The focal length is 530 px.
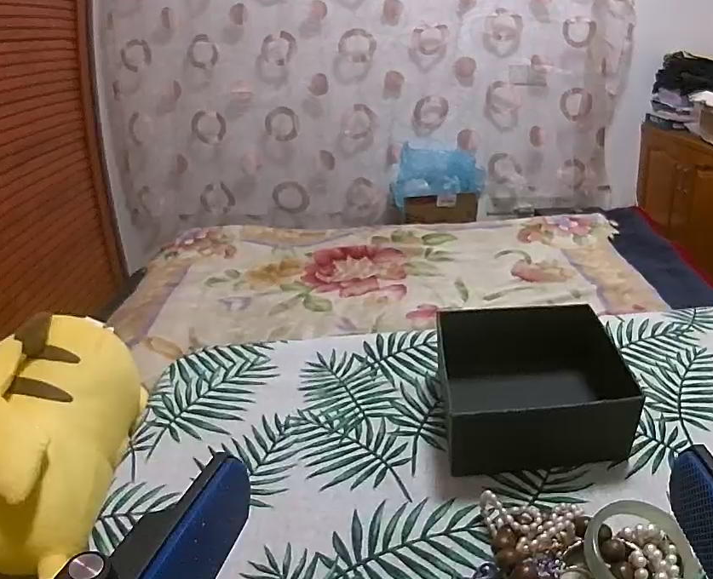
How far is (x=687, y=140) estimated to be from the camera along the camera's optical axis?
1.761 metres

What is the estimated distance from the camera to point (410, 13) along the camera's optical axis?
1955 mm

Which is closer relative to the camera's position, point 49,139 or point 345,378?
point 345,378

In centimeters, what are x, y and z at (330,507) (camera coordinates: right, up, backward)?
(-2.1, -13.9, -31.9)

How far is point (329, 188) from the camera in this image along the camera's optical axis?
2.251 metres

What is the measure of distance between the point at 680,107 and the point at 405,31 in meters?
1.232

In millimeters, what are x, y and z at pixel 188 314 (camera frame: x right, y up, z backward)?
(-373, -52, -1116)

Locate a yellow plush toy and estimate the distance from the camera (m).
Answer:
(37, 452), 0.492 m

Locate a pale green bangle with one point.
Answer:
(596,550)

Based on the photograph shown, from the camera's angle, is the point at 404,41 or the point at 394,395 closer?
the point at 394,395

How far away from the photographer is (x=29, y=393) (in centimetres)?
57.7

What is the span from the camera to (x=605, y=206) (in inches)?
86.35

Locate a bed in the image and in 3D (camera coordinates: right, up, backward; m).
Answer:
(377,273), at (0.053, 0.039, -1.314)

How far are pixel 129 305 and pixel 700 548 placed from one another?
4.107 ft

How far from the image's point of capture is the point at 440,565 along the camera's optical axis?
26.9 centimetres

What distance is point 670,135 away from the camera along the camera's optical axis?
1890 millimetres

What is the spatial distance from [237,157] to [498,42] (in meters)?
1.211

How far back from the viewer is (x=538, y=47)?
1.971 m

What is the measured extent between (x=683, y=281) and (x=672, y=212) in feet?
3.388

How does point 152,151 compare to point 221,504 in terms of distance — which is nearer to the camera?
point 221,504
